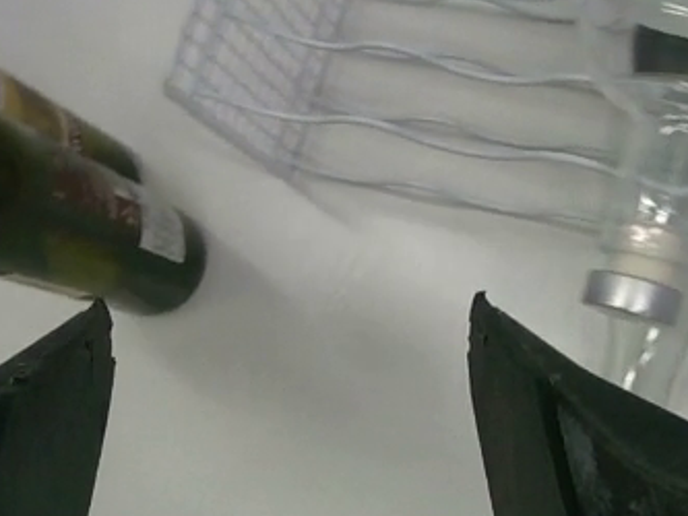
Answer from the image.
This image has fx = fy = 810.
The surface at (418, 242) is how far from the camera?
=> 47.4 cm.
Is the surface at (242, 512) more distant from the camera than 100 cm? Reply YES or NO.
=> NO.
Would you say the surface at (294, 422) sits under 28 cm away from the camera? Reply YES or NO.
=> NO.
Does the camera see the surface at (191, 162) at a greater distance than the surface at (9, 129)? Reply YES or NO.
=> YES.
Depth of the surface at (176, 139) from the viewer?
=> 54.4 cm.
